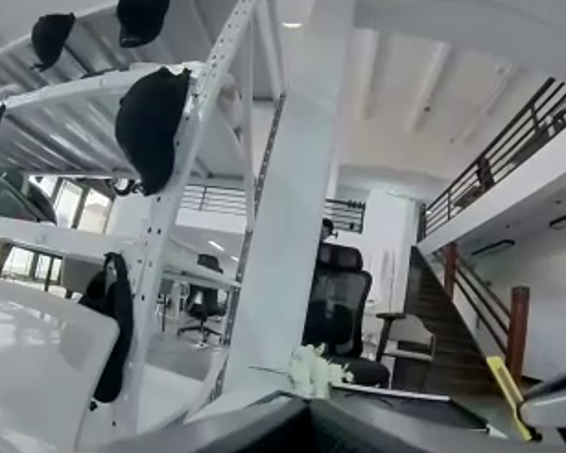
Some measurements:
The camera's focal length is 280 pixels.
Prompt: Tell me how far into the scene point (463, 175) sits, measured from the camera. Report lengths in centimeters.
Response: 481

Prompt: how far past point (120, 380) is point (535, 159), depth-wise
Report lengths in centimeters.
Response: 208

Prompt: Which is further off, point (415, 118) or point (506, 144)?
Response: point (415, 118)

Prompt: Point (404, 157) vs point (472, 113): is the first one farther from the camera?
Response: Yes.

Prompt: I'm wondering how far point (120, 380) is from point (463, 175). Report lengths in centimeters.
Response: 595

